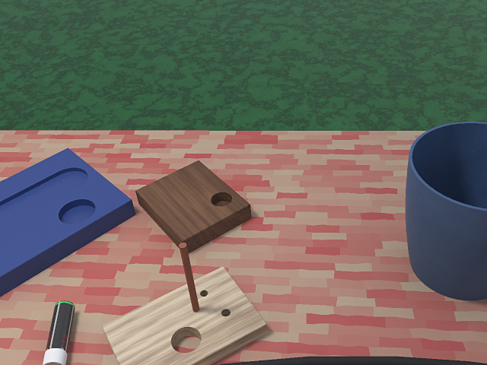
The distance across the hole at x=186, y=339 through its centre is 2.0cm.
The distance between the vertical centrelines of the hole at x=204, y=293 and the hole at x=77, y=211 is 14.1cm.
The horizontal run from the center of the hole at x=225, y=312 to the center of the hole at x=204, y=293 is 2.4cm.
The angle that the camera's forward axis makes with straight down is 50 degrees.
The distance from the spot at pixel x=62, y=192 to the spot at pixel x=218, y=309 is 19.6cm.
